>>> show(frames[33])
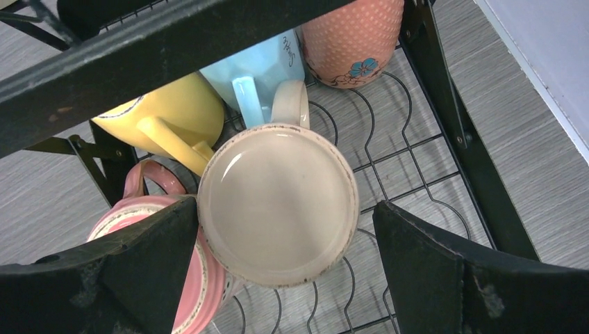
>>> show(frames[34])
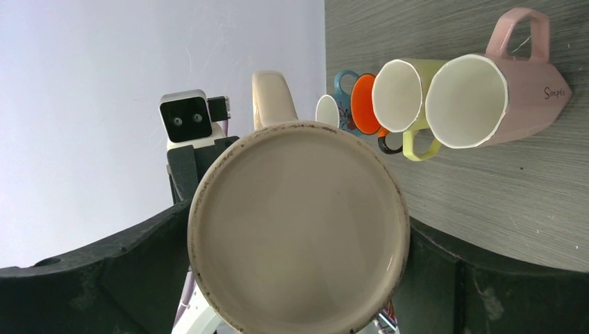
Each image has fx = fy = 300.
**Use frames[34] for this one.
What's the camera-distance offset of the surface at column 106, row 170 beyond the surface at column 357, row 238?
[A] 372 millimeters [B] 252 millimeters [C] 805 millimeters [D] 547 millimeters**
[D]

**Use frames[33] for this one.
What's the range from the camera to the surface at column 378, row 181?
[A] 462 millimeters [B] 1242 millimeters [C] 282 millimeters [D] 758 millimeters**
[C]

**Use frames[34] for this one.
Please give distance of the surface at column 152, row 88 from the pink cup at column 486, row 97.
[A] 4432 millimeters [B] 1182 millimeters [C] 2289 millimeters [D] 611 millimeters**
[D]

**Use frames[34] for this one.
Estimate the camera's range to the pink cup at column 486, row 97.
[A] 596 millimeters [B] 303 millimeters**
[B]

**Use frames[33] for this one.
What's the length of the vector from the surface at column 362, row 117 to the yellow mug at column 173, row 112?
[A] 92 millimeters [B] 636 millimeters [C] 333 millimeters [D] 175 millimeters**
[D]

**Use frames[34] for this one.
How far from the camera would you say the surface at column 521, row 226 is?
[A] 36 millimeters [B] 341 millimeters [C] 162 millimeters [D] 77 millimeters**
[B]

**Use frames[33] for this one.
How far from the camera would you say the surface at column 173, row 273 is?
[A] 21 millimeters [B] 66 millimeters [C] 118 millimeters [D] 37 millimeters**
[C]

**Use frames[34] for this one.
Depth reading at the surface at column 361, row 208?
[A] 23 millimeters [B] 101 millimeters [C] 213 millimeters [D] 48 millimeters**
[B]

